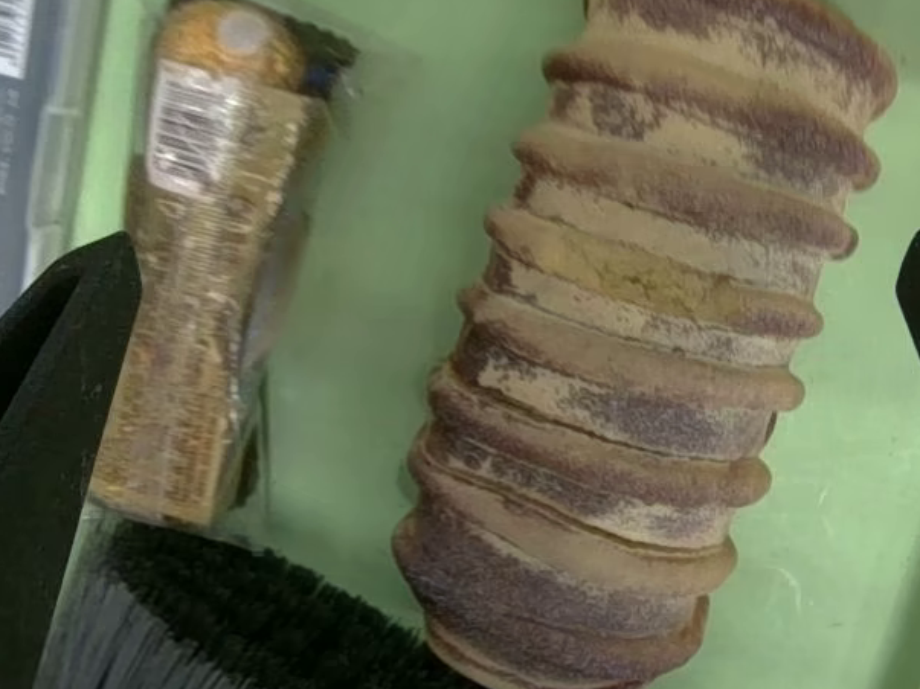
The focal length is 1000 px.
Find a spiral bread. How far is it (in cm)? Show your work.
Location: (615, 386)
Edge pixels: (483, 276), (801, 388)
Apparent size = sqrt((801 - 483)**2 + (388 - 276)**2) = 337 px
Physical size ~ 6.4 cm
Distance = focal length * physical size / apparent size = 1000 * 6.4 / 337 = 19.0 cm
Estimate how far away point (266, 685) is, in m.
0.202
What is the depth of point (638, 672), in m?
0.194
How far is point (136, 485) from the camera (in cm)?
21.5
